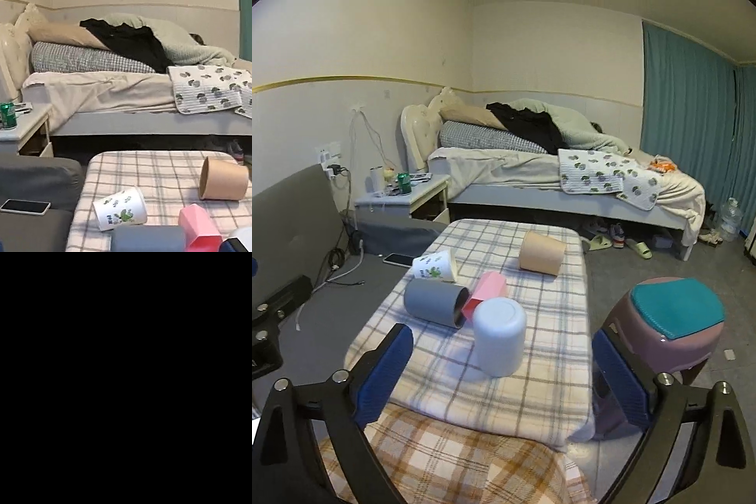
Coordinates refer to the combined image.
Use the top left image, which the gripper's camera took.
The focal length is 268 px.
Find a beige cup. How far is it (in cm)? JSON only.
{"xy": [224, 179], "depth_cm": 48.7}
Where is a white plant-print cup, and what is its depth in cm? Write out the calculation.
Position in the image: (120, 209)
Edge pixels: (95, 217), (145, 203)
Span in pixels = √((145 - 95)² + (217 - 203)²) = 52 px
Physical span ≈ 8.6 cm
Depth = focal length · physical span / span in pixels = 268 · 8.6 / 52 = 44.3 cm
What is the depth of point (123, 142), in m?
1.699
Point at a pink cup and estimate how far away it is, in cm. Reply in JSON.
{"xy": [199, 234], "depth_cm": 35.6}
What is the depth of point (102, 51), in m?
1.605
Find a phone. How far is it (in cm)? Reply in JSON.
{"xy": [24, 205], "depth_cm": 85.9}
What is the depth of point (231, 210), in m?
0.494
